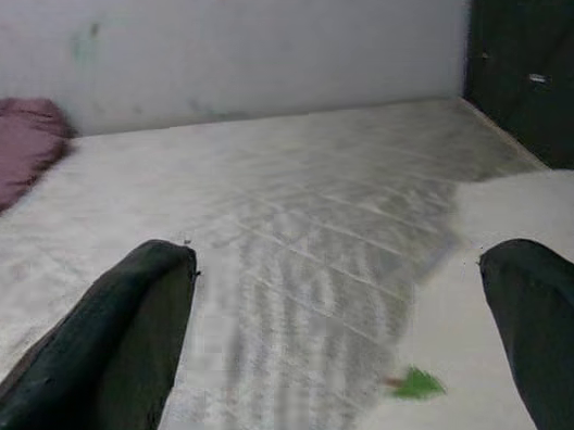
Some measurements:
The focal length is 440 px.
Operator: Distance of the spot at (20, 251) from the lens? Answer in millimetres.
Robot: approx. 882 mm
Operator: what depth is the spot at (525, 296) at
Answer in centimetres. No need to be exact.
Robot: approx. 8 cm
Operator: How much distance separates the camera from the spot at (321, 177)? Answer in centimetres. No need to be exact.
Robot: approx. 99 cm
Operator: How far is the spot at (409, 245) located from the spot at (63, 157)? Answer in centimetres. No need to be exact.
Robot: approx. 100 cm
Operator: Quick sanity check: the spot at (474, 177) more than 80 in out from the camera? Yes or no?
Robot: no
